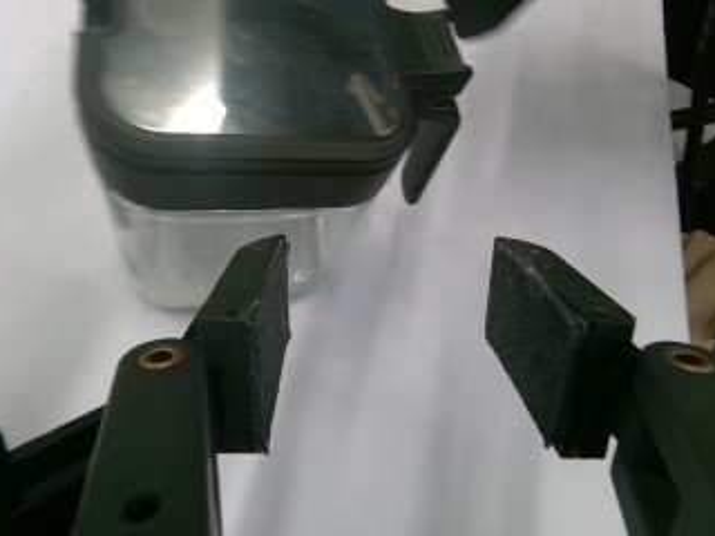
Operator: Could you tell me how far apart the point at (191, 452) and the jar at (242, 135) really are? Round it. Write numbers in words.
Robot: six centimetres
Operator: Work out whether the jar at (242, 135) or the point at (45, 289) is the more distant one.
Robot: the point at (45, 289)
Operator: Camera-to-point at (175, 99) range? Round it. Write numbers in words.
Robot: ten centimetres
Operator: Compute the norm of the vector from the point at (45, 289) to the point at (235, 510). Round it. Write numbers in words.
Robot: nine centimetres
